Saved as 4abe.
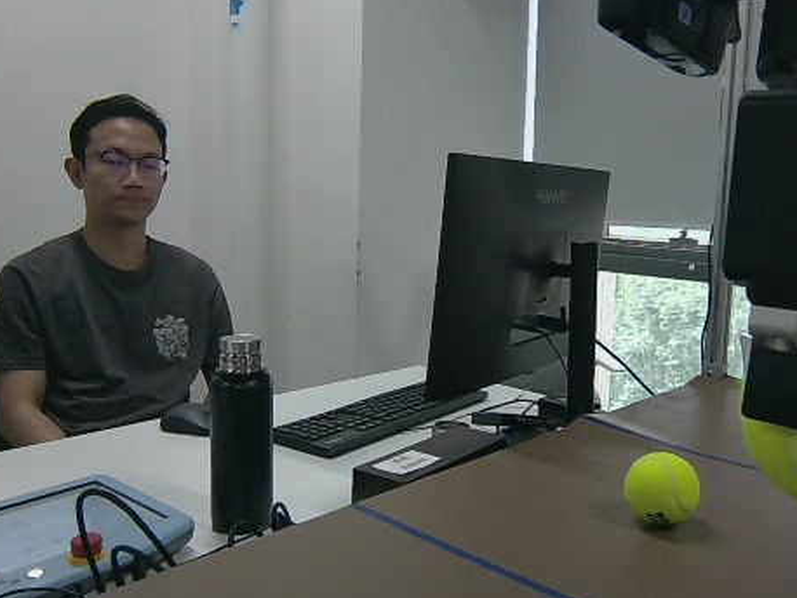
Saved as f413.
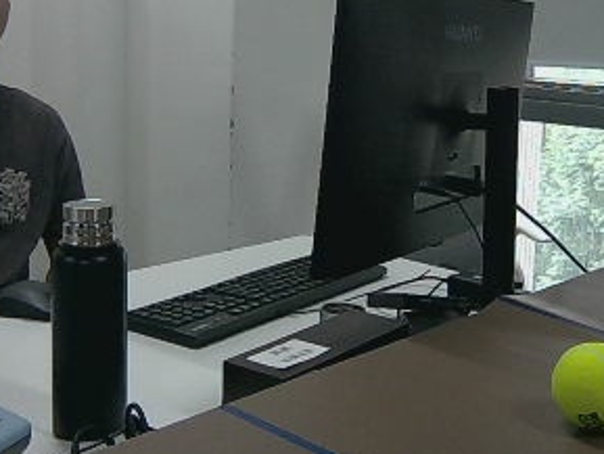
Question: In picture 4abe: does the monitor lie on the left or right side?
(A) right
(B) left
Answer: (A) right

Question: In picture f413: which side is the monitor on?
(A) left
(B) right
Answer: (B) right

